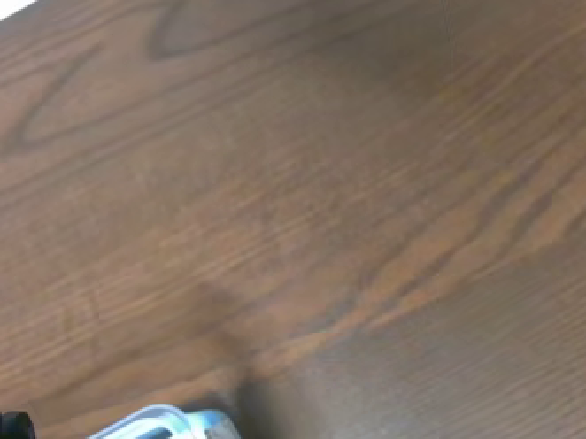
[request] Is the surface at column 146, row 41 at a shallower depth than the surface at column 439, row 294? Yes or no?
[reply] no
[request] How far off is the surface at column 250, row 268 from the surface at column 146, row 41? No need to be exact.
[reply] 0.20 meters
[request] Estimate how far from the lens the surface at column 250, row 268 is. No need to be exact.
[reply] 0.40 meters
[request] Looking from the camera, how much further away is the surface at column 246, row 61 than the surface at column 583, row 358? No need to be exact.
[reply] 0.09 meters
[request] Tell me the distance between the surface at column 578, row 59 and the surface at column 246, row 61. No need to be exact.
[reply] 0.23 meters
